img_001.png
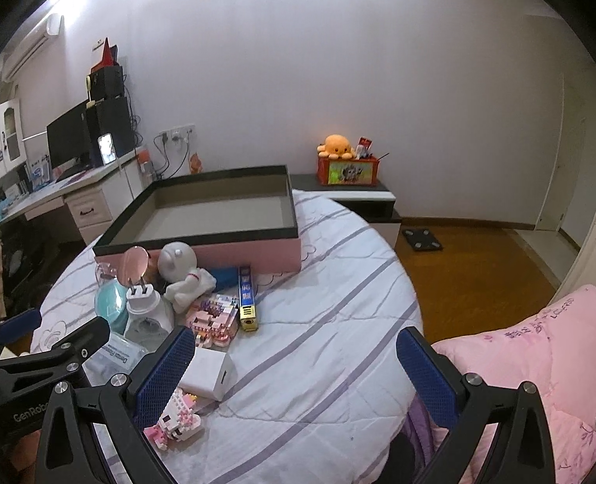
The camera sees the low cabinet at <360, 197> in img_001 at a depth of 121.7 centimeters.
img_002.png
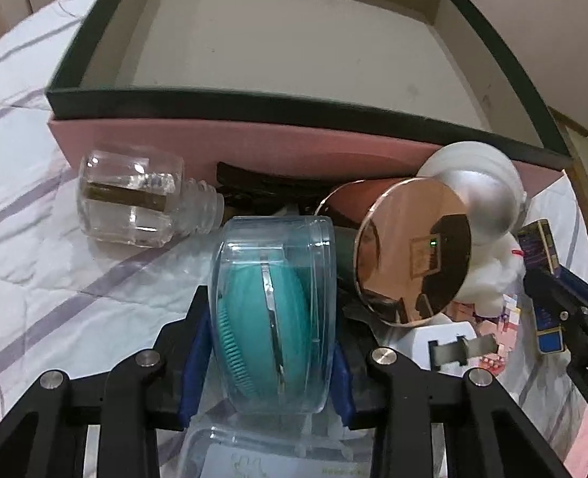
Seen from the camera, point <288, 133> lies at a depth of 11.4 centimeters.
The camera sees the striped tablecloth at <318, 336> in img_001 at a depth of 20.7 centimeters.
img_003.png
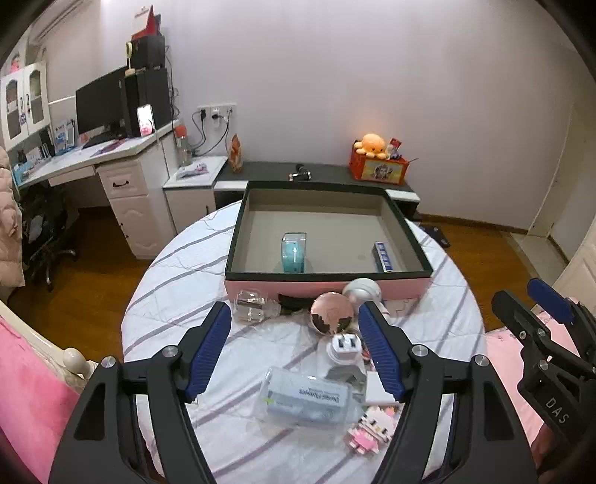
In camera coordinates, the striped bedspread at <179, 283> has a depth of 31.0 centimeters.
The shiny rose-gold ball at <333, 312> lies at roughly 22.9 centimeters from the camera.
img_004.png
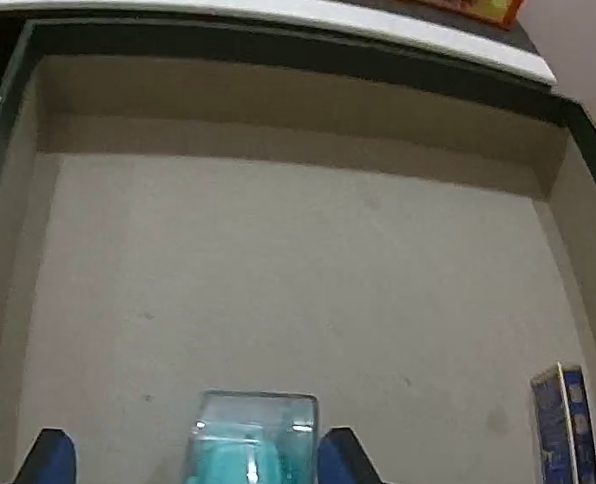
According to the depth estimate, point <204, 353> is 18.8 centimeters from the camera.
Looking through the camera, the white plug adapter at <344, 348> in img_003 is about 20.7 centimeters away.
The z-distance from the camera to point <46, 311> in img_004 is 18.0 centimeters.
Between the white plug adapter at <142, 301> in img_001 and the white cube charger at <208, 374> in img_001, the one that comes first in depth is the white cube charger.
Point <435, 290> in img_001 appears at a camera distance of 118.9 centimeters.
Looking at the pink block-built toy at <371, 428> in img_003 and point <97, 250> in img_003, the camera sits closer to the pink block-built toy at <371, 428> in img_003.
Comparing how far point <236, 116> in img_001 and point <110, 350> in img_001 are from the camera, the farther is point <236, 116> in img_001.
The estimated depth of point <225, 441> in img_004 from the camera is 12.1 centimeters.
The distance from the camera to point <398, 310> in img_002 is 9.0 centimeters.
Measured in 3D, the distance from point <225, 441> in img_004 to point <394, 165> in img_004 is 18.3 centimeters.
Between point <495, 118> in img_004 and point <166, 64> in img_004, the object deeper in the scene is point <495, 118> in img_004.
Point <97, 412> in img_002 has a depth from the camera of 6.2 centimeters.
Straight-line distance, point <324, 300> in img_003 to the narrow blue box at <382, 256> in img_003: 16.1 centimeters.
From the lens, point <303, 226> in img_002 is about 9.9 centimeters away.
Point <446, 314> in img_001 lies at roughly 105.2 centimeters from the camera.
